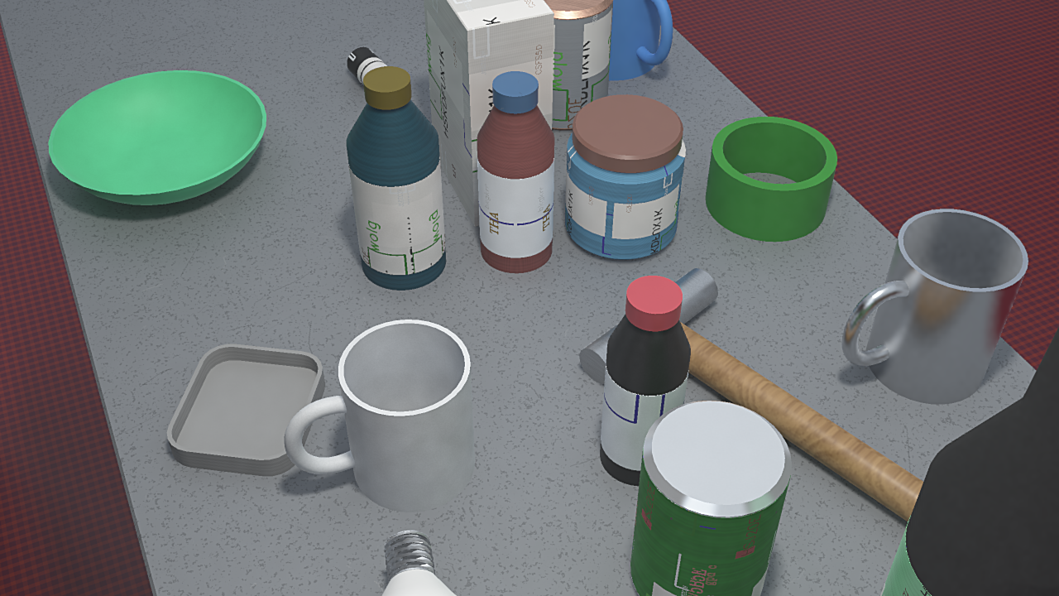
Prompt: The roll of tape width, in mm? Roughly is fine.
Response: 89 mm.

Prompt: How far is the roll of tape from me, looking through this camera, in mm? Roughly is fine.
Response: 918 mm.

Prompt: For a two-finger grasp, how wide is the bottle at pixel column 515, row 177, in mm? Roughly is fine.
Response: 51 mm.

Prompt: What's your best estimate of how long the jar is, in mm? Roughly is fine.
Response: 117 mm.

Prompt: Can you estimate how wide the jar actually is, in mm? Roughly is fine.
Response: 81 mm.

